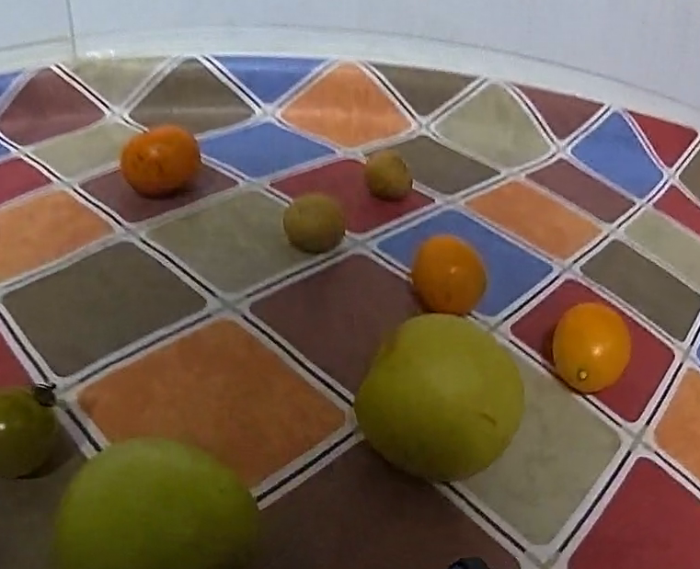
Estimate the real-world distance between point (444,8) and point (561,347). [centimetres]
29.9 centimeters

Tell me if point (561,347) is nearer to the camera than 8.8 centimeters.
no

Find how much deeper point (476,148) is than point (623,443) in this image. [centimetres]
19.7 centimeters

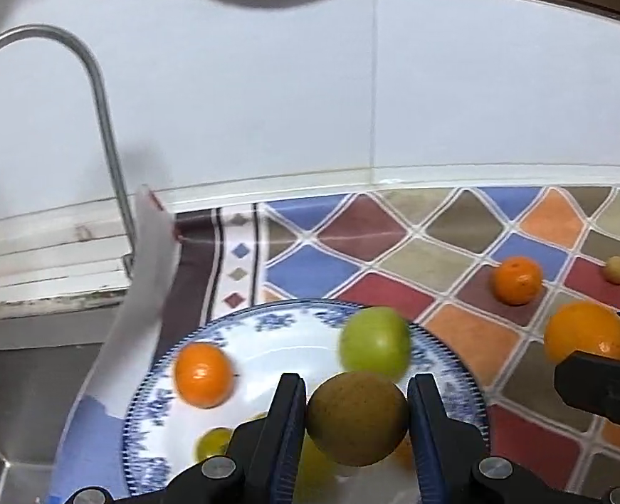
Estimate the real-world distance between point (537,467) and point (460,408). [centimetres]
6.0 centimeters

Tell me if point (460,408) is nearer to the camera than 10 centimeters.
no

Find how much deeper point (594,208) is than point (328,448) in this image. [centimetres]
32.8 centimeters

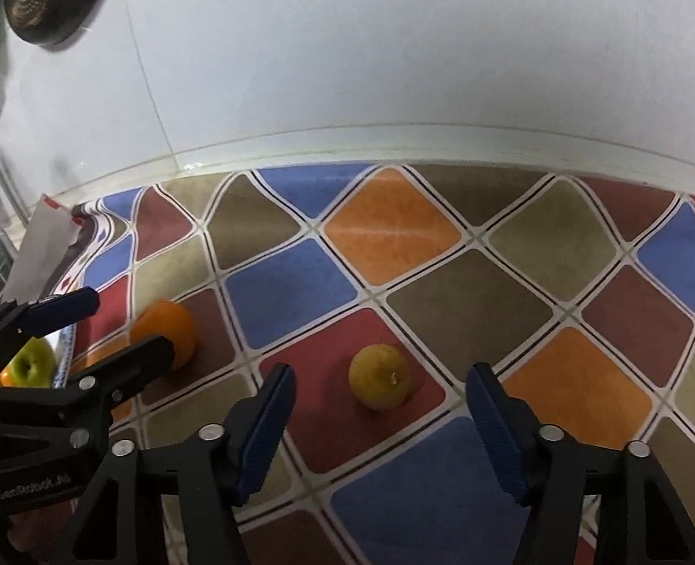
Estimate the real-world distance between point (211,383) and point (179,397). [centimetres]
2.2 centimeters

Tell me if point (222,202) is nearer to the camera than 40 centimeters.
yes

Find how much deeper point (211,383) is than point (290,498) in this image. [centimetres]
4.5 centimeters

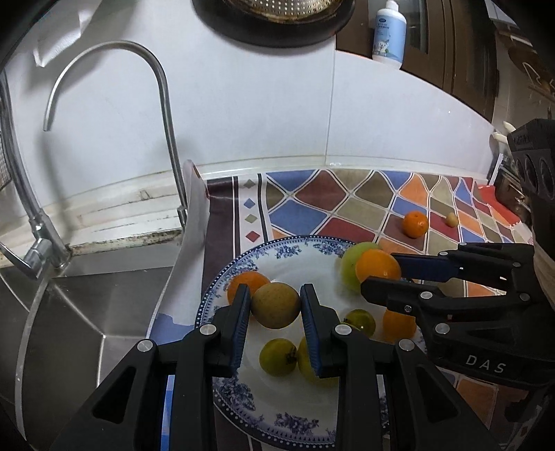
Estimate the real-world distance between point (107,141) and point (232,262). [centimetres]
27.8 centimeters

Tell me if point (232,262) is nearer to the camera than 10 centimeters.
no

